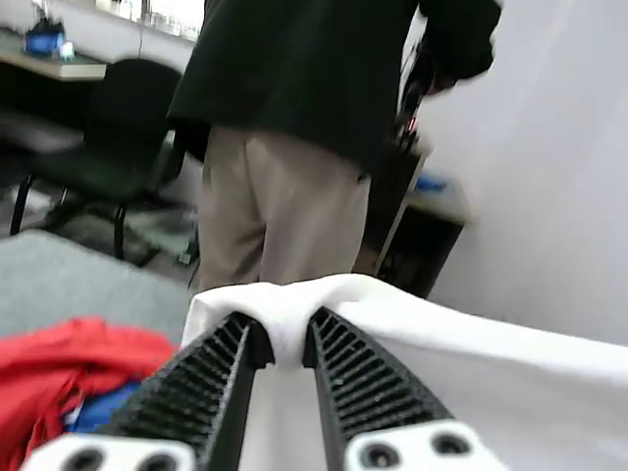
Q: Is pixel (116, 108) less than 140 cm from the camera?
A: No
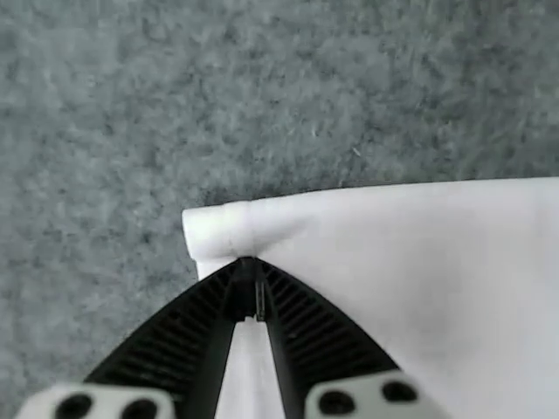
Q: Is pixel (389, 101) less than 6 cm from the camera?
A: No
